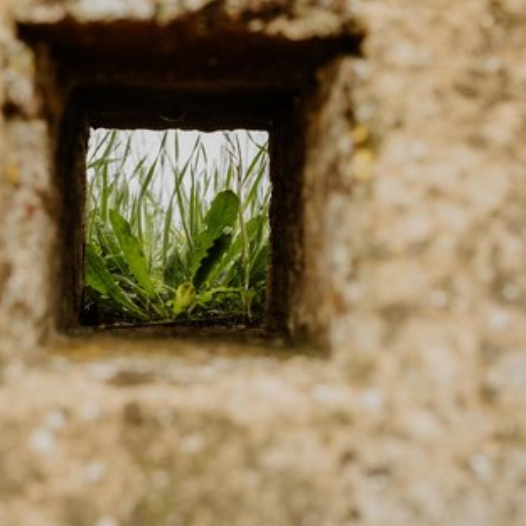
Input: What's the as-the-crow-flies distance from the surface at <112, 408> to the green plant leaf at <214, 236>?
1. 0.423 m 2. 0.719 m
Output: 2. 0.719 m
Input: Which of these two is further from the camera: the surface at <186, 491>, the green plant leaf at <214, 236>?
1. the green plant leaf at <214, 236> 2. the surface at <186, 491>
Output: 1. the green plant leaf at <214, 236>
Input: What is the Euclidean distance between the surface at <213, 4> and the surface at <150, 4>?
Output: 0.030 m
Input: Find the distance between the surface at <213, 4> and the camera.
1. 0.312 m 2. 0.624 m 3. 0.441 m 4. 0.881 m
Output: 2. 0.624 m
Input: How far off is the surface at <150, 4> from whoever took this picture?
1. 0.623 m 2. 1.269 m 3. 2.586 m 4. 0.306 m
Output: 1. 0.623 m
